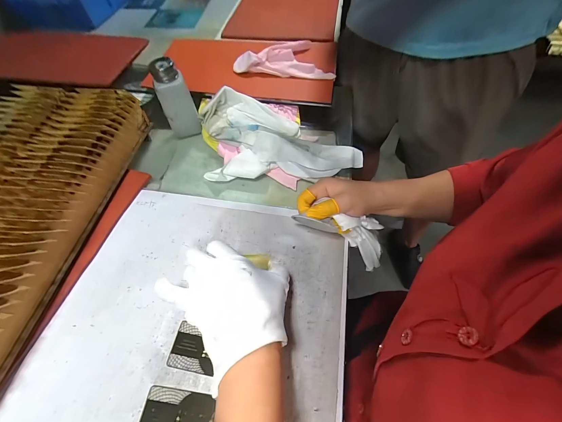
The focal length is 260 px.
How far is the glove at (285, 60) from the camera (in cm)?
54.3
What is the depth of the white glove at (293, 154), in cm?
43.2
